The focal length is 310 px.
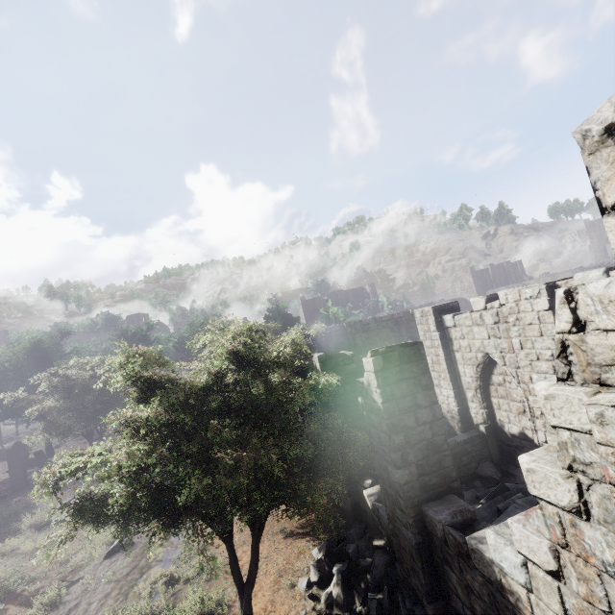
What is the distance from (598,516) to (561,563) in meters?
0.98

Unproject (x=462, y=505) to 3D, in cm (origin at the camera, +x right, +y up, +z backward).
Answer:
(303, -387, -600)

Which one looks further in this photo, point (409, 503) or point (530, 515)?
point (409, 503)

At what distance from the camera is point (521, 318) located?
8.51 metres

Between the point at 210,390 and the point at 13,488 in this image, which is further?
the point at 13,488

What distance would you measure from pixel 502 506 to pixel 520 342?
4.30 meters

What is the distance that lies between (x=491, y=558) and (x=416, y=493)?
1.87m

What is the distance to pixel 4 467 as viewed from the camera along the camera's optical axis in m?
30.6

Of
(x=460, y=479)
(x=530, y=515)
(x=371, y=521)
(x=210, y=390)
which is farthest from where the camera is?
(x=460, y=479)

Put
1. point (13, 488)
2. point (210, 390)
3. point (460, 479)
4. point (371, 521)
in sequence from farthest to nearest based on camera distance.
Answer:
1. point (13, 488)
2. point (460, 479)
3. point (371, 521)
4. point (210, 390)

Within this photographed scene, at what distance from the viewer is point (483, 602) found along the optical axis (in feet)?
16.2

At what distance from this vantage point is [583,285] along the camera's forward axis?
106 inches

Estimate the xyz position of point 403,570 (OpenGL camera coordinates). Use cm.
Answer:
(220, -606, -709)

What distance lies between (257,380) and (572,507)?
215 inches

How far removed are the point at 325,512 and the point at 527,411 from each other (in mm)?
6761

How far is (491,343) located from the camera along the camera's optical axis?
10.1 m

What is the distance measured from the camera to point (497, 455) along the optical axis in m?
10.7

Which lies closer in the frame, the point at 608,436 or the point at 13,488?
the point at 608,436

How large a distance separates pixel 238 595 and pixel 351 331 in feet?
52.3

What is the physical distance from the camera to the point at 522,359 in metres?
8.73

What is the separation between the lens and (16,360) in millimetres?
30891

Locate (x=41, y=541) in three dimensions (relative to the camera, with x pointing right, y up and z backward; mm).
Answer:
(-12488, -10998, -14453)

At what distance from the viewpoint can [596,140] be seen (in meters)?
2.37
